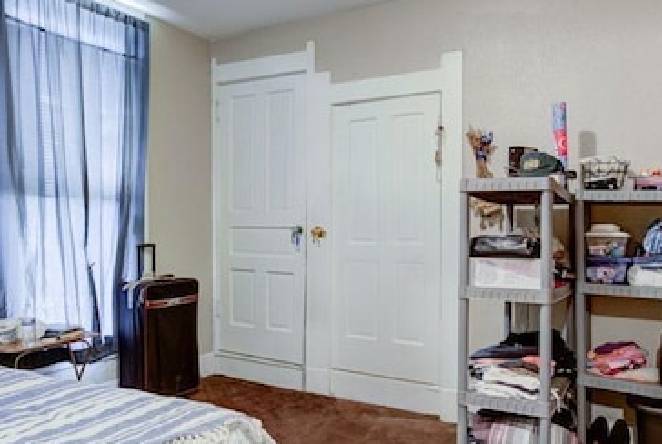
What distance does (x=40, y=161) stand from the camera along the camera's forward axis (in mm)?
3149

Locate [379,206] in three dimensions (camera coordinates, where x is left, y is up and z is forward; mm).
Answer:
(-310, 91, 3601)

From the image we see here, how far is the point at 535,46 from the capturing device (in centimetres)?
313

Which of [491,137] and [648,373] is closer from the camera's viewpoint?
[648,373]

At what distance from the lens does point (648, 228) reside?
2.71 metres

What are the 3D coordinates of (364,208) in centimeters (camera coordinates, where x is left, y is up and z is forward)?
(-22, 8, 366)

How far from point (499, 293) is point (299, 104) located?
7.21 feet

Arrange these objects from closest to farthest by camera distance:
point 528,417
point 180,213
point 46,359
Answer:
point 528,417, point 46,359, point 180,213

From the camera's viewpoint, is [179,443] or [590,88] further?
[590,88]

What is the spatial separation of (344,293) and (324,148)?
38.3 inches

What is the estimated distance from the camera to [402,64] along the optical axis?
3532 mm

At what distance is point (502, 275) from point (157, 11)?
113 inches

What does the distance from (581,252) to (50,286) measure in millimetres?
2745

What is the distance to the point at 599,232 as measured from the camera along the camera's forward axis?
2.56 meters

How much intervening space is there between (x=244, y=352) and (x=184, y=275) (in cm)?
71

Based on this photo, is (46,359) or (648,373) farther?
(46,359)

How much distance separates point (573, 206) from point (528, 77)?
0.86 meters

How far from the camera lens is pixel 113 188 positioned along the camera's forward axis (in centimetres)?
356

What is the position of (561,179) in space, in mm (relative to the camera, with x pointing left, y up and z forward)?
(-1013, 184, 2471)

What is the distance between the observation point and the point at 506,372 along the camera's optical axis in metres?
2.24

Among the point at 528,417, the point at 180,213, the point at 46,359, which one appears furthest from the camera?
the point at 180,213

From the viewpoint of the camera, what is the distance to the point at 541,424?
2.12 m

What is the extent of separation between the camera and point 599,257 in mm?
2528
